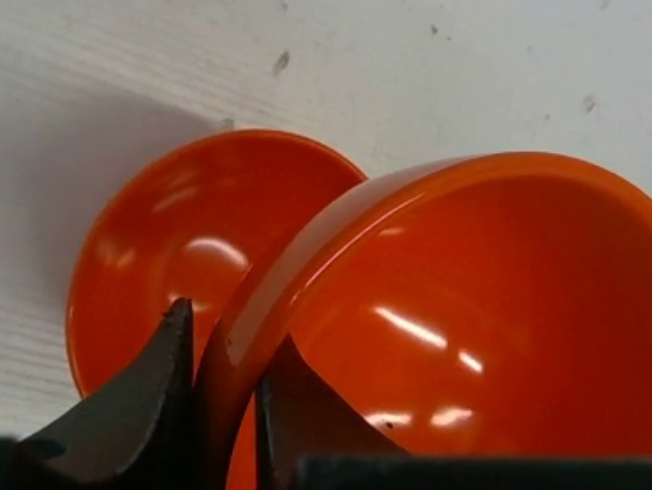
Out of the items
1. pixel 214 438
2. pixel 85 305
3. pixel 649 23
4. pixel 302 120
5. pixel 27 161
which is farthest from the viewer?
pixel 649 23

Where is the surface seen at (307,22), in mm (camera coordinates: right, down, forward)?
(-7, -85, 259)

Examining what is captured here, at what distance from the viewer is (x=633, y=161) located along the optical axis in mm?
363

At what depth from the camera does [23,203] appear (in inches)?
8.76

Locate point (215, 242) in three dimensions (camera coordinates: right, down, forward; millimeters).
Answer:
(-37, -1, 229)

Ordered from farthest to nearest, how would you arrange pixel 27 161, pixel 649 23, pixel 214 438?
pixel 649 23
pixel 27 161
pixel 214 438

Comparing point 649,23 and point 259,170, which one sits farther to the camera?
point 649,23

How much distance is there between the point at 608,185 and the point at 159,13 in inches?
6.45

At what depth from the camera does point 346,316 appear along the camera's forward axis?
0.174 m

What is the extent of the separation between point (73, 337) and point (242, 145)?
0.241 ft

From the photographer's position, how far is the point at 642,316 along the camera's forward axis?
0.156m

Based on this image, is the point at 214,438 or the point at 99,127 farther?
the point at 99,127

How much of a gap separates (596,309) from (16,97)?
181 millimetres

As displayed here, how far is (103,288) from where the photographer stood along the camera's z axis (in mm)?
201

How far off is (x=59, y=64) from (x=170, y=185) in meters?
0.061

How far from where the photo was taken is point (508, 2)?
303 mm

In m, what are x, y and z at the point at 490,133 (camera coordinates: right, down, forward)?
(0.073, -0.050, 0.314)

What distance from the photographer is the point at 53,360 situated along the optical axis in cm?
23.9

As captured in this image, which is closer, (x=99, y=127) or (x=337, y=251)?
(x=337, y=251)

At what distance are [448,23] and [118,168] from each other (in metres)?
0.150

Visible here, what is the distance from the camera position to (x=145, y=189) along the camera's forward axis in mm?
197

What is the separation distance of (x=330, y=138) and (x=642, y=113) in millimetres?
179

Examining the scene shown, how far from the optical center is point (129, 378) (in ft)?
0.328
